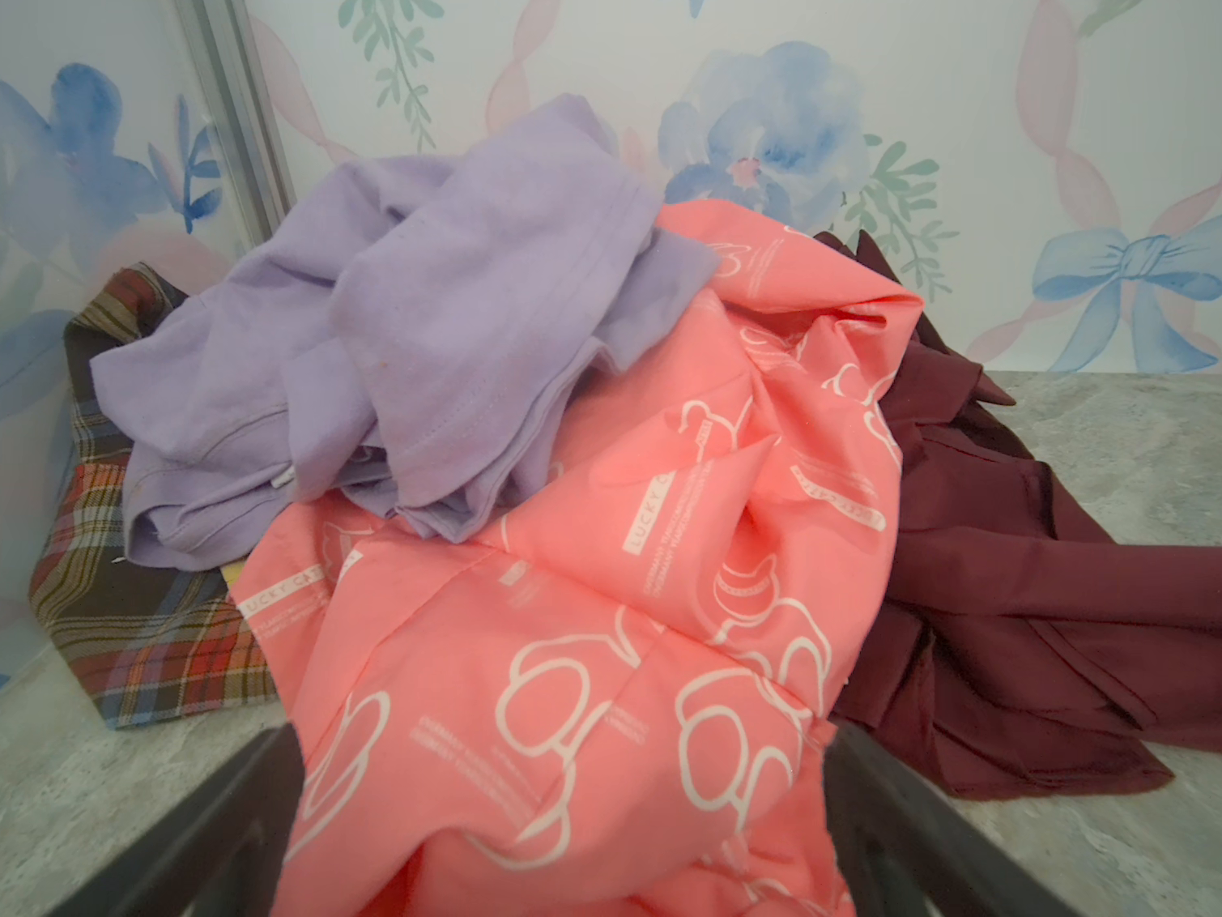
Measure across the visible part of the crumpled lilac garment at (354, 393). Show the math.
Physical span ~ 30.4 cm
Edge pixels: (138, 564), (635, 174)
Span in pixels = sqrt((635 - 138)**2 + (564 - 174)**2) = 632 px
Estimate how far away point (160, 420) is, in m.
0.255
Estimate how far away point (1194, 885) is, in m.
0.167
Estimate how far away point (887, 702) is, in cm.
20.2
